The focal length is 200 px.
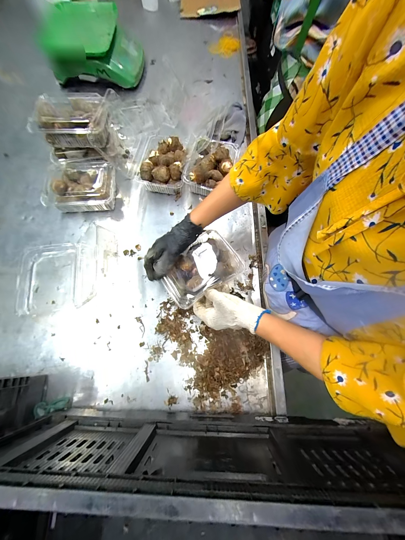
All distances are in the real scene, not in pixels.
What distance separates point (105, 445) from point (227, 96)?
3.379 feet

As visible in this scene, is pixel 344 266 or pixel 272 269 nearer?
pixel 344 266

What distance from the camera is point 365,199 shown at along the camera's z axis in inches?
7.34

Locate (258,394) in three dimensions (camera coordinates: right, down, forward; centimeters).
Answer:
(11.5, 25.4, 41.4)

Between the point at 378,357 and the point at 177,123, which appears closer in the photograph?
the point at 378,357

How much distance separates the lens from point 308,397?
96.7 centimetres

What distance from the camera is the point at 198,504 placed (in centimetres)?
17.3

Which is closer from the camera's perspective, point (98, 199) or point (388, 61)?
point (388, 61)

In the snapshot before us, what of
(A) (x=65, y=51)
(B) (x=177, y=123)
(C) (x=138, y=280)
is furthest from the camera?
(A) (x=65, y=51)

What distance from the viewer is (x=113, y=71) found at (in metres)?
0.73

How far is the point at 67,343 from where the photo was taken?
0.44 metres

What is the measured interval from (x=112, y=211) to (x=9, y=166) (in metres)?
0.39

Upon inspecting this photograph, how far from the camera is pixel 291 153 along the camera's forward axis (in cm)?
31.0

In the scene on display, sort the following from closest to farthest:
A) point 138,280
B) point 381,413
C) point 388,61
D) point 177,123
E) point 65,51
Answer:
point 388,61 → point 381,413 → point 138,280 → point 177,123 → point 65,51

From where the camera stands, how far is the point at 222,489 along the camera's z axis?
0.612 ft

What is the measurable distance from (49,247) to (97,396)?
1.218ft

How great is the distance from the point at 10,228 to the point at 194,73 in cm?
84.6

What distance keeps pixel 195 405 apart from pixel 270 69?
143.8 cm

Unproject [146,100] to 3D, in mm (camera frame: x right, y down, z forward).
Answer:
(-202, -605, 724)

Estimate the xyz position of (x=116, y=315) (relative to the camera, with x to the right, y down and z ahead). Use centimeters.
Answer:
(-19.8, 10.4, 46.7)

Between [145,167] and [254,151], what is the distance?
302 millimetres

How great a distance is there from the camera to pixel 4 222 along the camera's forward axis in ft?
1.82

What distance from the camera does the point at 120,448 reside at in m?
0.28
